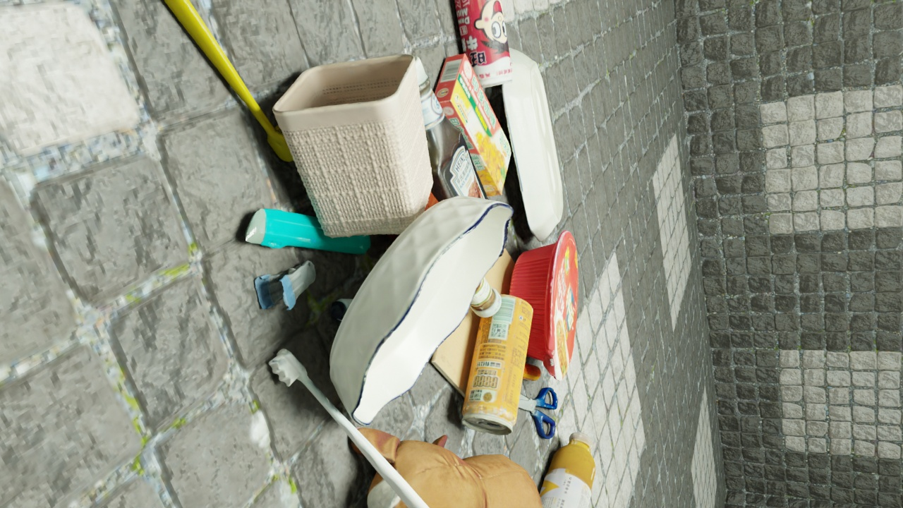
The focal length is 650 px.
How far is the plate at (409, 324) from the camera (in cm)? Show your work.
Opposite edges: (504, 202), (349, 415)
Actual size ≈ 21.1 cm
Apparent size = √((504 − 349)² + (415 − 202)²) = 263 px
Distance from the camera = focal length × actual size ÷ apparent size = 650 × 21.1 ÷ 263 = 52.1 cm
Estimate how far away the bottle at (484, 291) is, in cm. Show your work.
Opposite edges: (427, 206), (496, 311)
Actual size ≈ 12.4 cm
Apparent size = √((496 − 427)² + (311 − 206)²) = 126 px
Distance from the camera = focal length × actual size ÷ apparent size = 650 × 12.4 ÷ 126 = 64.0 cm
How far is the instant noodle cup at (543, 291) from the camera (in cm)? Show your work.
Opposite edges: (564, 230), (557, 379)
Actual size ≈ 19.5 cm
Apparent size = √((564 − 557)² + (379 − 230)²) = 149 px
Distance from the camera = focal length × actual size ÷ apparent size = 650 × 19.5 ÷ 149 = 85.1 cm
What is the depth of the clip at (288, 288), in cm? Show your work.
Opposite edges: (256, 296), (316, 277)
Actual size ≈ 4.6 cm
Apparent size = √((316 − 256)² + (296 − 277)²) = 63 px
Distance from the camera = focal length × actual size ÷ apparent size = 650 × 4.6 ÷ 63 = 47.5 cm
